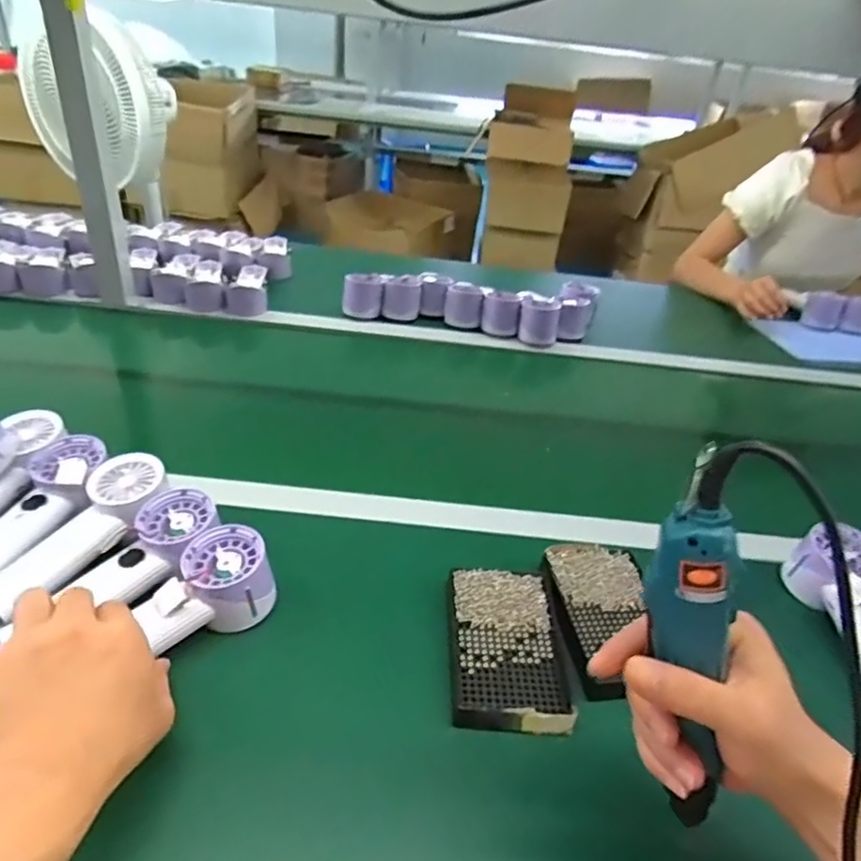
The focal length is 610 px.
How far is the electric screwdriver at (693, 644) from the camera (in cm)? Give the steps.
Edge pixels: (715, 443), (679, 820)
Real span parallel to the image plane ~ 20.4 cm
Span in pixels = sqrt((715 - 679)**2 + (820 - 443)**2) = 379 px
Distance = focal length * real span / span in pixels = 610 * 20.4 / 379 = 32.8 cm
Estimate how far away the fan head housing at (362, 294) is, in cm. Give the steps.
Edge pixels: (362, 273), (362, 320)
Real span parallel to the image plane ~ 8.1 cm
Span in pixels = 320 - 273 = 47 px
Distance = focal length * real span / span in pixels = 610 * 8.1 / 47 = 105.1 cm
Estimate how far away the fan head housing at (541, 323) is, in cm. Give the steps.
Edge pixels: (538, 294), (538, 347)
Real span parallel to the image plane ~ 8.9 cm
Span in pixels = 347 - 294 = 53 px
Distance = focal length * real span / span in pixels = 610 * 8.9 / 53 = 102.4 cm
